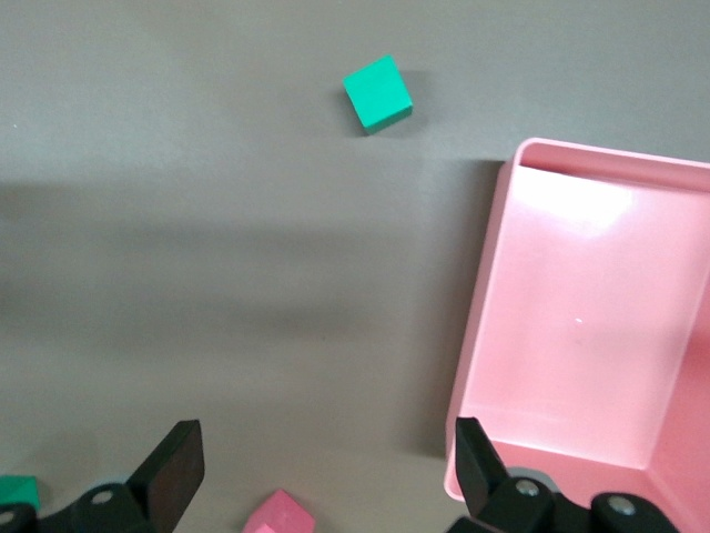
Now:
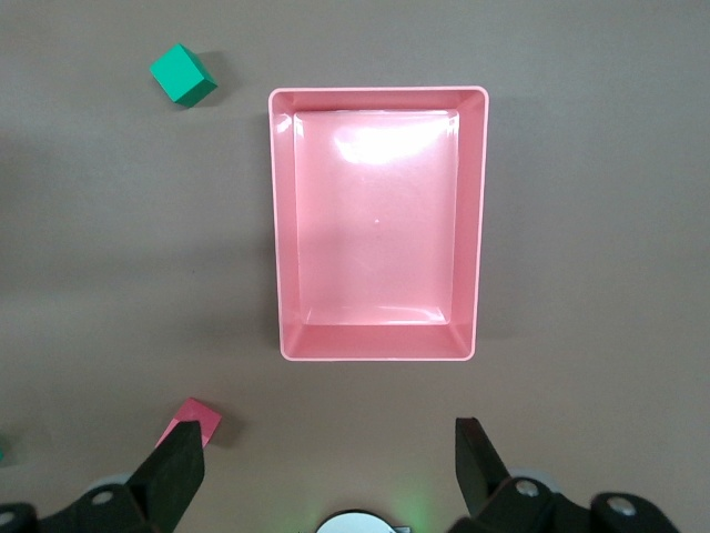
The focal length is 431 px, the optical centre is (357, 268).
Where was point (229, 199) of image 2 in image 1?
[392, 257]
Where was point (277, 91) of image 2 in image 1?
[536, 142]
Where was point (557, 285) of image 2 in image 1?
out of view
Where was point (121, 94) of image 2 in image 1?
[287, 106]
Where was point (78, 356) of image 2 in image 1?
[156, 411]
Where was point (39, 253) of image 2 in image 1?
[140, 280]
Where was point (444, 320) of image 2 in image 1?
[640, 463]
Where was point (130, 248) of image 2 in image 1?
[252, 294]
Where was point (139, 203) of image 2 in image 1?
[276, 242]
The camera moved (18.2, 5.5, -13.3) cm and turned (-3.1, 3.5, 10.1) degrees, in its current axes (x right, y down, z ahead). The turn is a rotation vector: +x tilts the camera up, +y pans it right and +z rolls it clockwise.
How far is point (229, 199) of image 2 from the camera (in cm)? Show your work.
Same point in image 1: (392, 257)
Lens distortion: small
Without the rotation = (392, 257) rotated by (3.1, -3.5, -10.1) degrees = (361, 230)
Shift in x = 361 - 229 = 132 px
Pixels from centre = 361 - 357 = 4 px
Depth = (focal length * move right - pixels from centre * move ahead) / shift = (431 * 18.2 - 4 * (-13.3)) / 132 = (7844.2 - (-53.2)) / 132 = 7897.4 / 132 = 59.8 cm
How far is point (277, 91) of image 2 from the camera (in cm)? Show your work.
Same point in image 1: (536, 142)
Lens distortion: small
Without the rotation = (536, 142) rotated by (3.1, -3.5, -10.1) degrees = (482, 92)
Shift in x = 482 - 277 = 205 px
Pixels from centre = 482 - 357 = 125 px
Depth = (focal length * move right - pixels from centre * move ahead) / shift = (431 * 18.2 - 125 * (-13.3)) / 205 = (7844.2 - (-1662.5)) / 205 = 9506.7 / 205 = 46.4 cm
